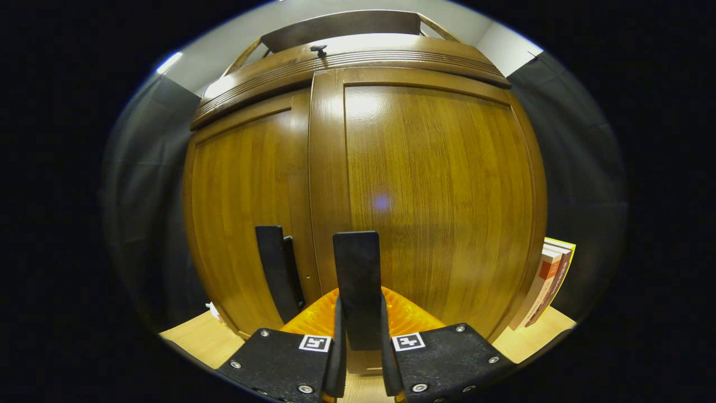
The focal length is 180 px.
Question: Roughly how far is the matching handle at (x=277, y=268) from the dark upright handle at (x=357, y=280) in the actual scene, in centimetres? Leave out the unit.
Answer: 8.4

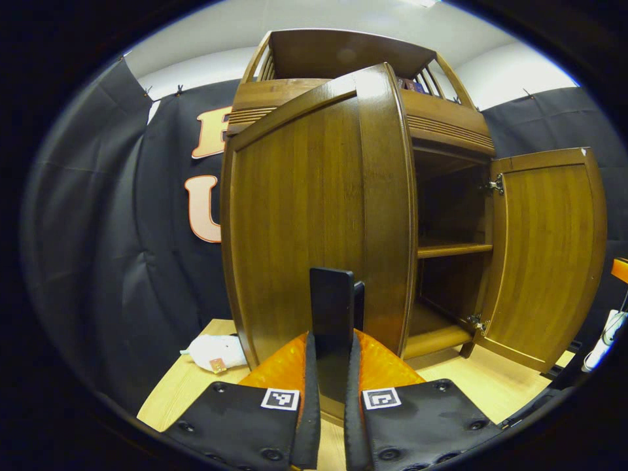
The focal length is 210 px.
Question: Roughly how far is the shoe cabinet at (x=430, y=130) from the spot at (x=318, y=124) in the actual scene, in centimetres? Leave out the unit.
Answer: 27.2

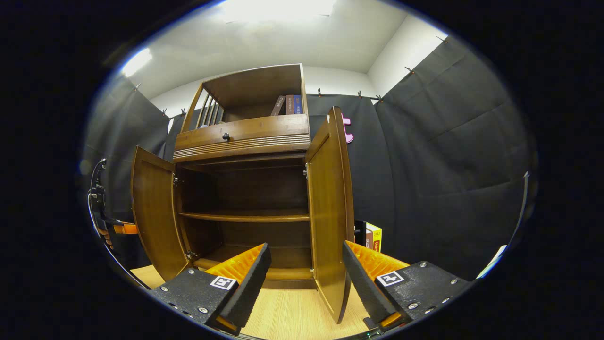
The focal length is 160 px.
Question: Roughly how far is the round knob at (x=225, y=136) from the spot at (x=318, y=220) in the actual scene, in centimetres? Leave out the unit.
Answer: 42.3

